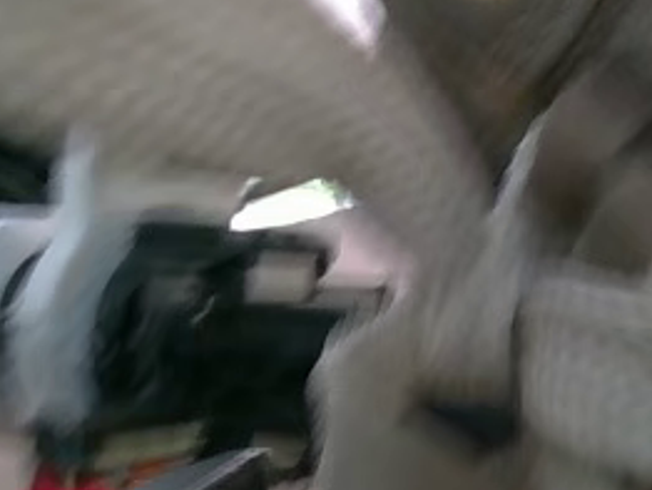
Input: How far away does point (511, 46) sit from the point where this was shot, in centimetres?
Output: 9.7
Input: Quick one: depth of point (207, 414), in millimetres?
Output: 213
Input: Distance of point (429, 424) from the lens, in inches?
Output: 4.0
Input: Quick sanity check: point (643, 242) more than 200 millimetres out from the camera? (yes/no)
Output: no
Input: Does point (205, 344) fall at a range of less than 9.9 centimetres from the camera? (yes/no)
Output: no
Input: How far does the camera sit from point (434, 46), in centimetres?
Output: 10.1
